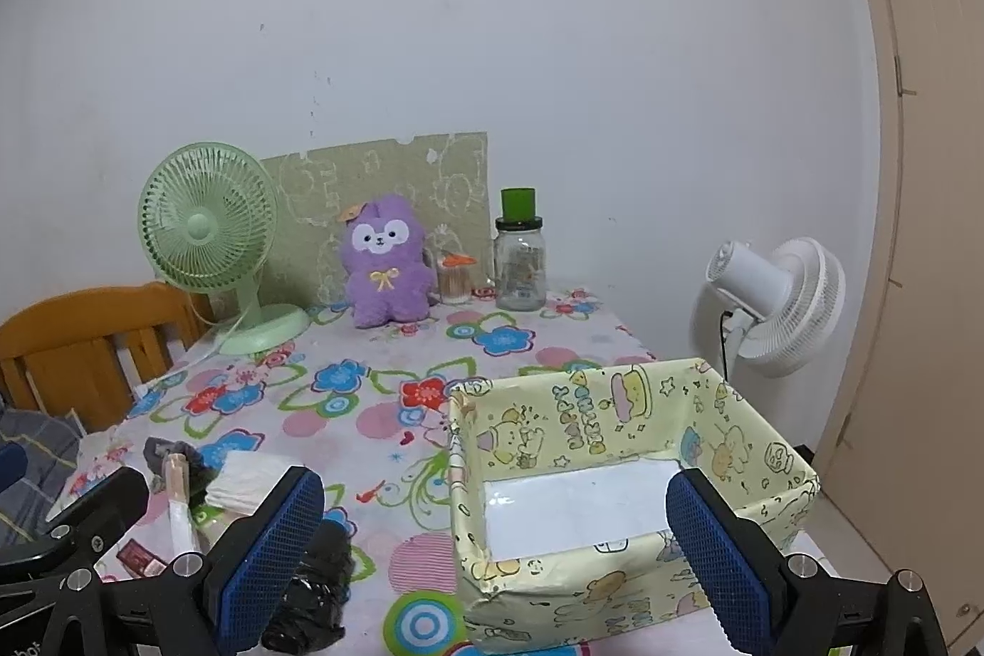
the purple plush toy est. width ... 122 millimeters
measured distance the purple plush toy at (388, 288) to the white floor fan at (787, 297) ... 696 millimeters
